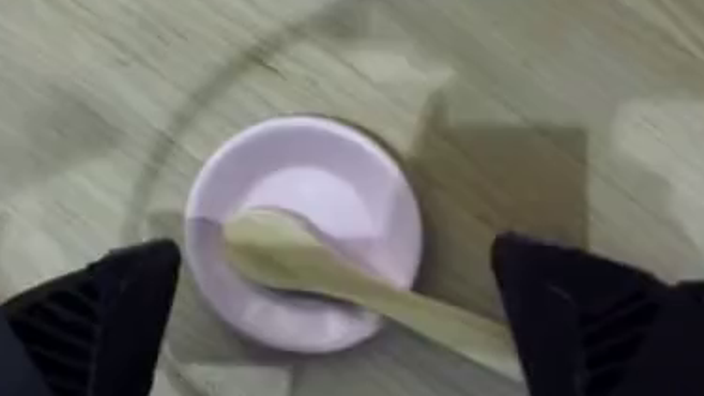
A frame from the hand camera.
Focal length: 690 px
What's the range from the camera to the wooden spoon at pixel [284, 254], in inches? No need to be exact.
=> 9 in
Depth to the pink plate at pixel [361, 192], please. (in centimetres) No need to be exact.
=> 23 cm
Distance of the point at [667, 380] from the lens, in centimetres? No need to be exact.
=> 13 cm
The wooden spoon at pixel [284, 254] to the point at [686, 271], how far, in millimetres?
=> 129 mm
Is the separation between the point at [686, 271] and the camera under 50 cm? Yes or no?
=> yes
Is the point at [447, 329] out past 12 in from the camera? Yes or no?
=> no
